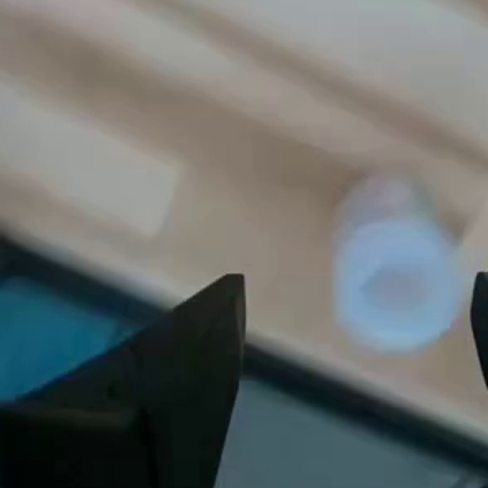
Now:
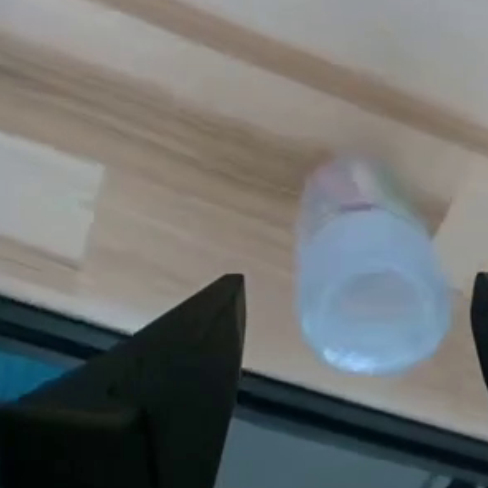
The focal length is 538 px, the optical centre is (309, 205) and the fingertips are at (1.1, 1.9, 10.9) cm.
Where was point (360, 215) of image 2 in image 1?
[393, 219]
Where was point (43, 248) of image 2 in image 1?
[124, 228]
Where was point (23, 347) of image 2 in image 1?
[98, 309]
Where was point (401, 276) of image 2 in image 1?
[422, 267]
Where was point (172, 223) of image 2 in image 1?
[233, 215]
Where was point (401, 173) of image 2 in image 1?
[433, 191]
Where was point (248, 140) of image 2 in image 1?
[303, 154]
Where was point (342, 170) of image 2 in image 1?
[381, 184]
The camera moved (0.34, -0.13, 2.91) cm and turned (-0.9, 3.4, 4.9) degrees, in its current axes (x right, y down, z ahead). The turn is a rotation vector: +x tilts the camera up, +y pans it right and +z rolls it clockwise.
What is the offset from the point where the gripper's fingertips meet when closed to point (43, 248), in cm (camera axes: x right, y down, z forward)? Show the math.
In image 1: (124, 228)
Lens distortion: small
With the camera's turn undone = (124, 228) rotated by (0.9, -3.4, -4.9) degrees = (90, 237)
Disparity in x = 90 - 43 = 47 px
Pixels from centre = 90 - 309 = -219 px
Depth = (focal length · move right - pixels from centre · move ahead) / disparity = (538 · 0.34 - (-219) · 2.91) / 47 = (182.92 - (-637.29)) / 47 = 820.21 / 47 = 17.5 cm
Right of the camera = (x - centre x) · depth / focal length = (43 - 309) · 17.5 / 538 = -8.7 cm
Down from the camera = (y - centre y) · depth / focal length = (248 - 205) · 17.5 / 538 = 1.4 cm
From the fingertips = (right, down, depth) - fingertips = (-8.7, 1.4, 17.5) - (1.1, 1.9, 10.9) = (-9.8, -0.5, 6.6) cm
Between the fingers? no
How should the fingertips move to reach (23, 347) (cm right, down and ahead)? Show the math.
In image 1: (98, 309)
Lens distortion: small
With the camera's turn undone = (98, 309) rotated by (0.9, -3.4, -4.9) degrees = (71, 322)
Disparity in x = 71 - 23 = 48 px
Pixels from centre = 71 - 309 = -238 px
Depth = (focal length · move right - pixels from centre · move ahead) / disparity = (538 · 0.34 - (-238) · 2.91) / 48 = (182.92 - (-692.58)) / 48 = 875.5 / 48 = 18.2 cm
Right of the camera ≈ -9.8 cm
Down from the camera ≈ 4.9 cm
From the fingertips = (right, down, depth) - fingertips = (-9.8, 4.9, 18.2) - (1.1, 1.9, 10.9) = (-10.9, 3.0, 7.3) cm
Between the fingers? no
